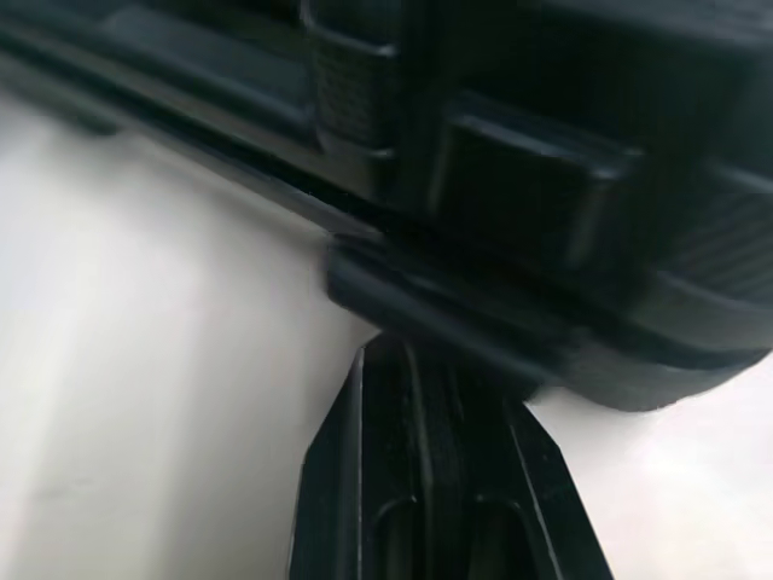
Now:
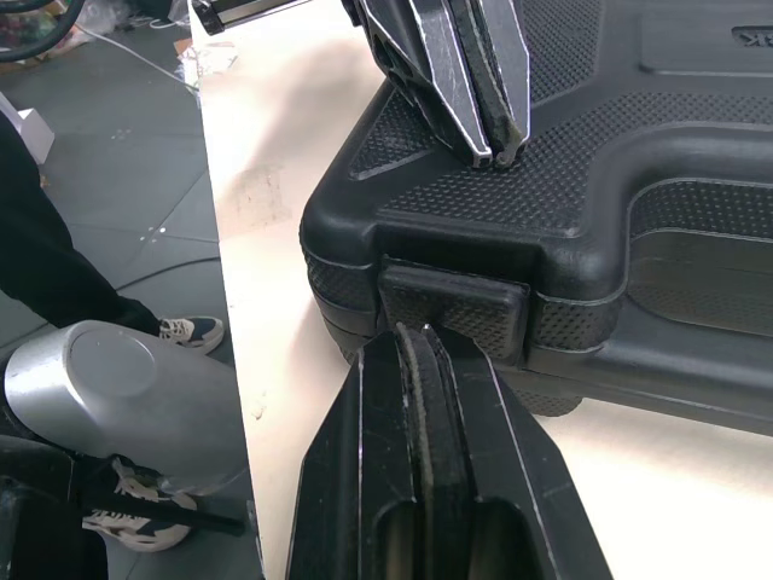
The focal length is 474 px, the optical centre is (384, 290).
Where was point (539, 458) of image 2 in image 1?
on the gripper
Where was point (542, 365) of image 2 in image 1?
moved
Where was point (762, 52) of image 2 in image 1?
out of view
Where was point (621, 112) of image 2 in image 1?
out of view
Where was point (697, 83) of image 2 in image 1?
out of view
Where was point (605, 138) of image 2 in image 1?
out of view
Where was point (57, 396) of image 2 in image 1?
out of view
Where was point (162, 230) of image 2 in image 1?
out of view
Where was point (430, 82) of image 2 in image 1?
out of view
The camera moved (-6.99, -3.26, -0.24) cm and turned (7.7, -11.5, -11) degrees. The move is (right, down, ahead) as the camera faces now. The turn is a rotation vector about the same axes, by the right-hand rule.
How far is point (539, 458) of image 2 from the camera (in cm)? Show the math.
In image 1: it moves with the camera, so can't triangulate
Depth by eye ≈ 6.0 cm
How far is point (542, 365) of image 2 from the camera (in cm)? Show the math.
In image 1: it moved, so can't triangulate
Depth by eye ≈ 10.4 cm
